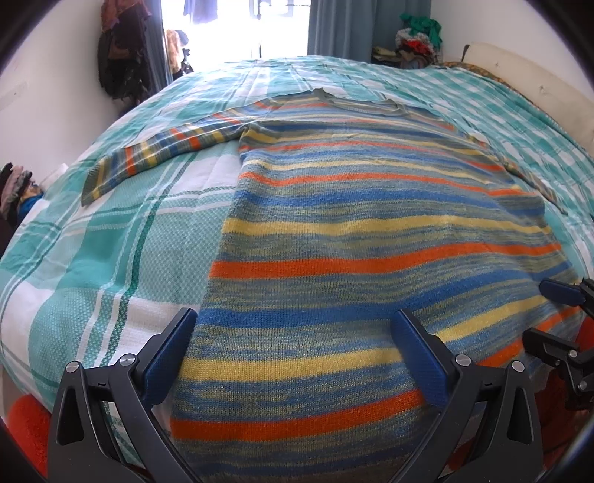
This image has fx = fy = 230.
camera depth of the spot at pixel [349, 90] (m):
0.429
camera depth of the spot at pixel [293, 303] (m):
0.105
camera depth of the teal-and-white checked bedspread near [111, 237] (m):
0.147
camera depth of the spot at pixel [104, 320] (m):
0.088
